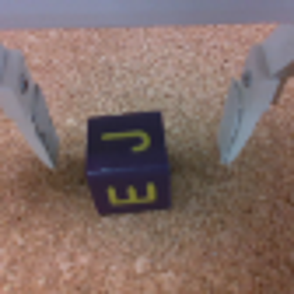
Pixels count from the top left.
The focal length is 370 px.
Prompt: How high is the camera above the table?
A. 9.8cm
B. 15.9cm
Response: B. 15.9cm

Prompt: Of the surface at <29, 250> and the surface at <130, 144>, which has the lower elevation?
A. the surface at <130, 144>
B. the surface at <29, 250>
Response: B. the surface at <29, 250>

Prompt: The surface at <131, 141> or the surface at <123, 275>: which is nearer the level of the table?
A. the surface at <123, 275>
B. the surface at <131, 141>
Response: A. the surface at <123, 275>

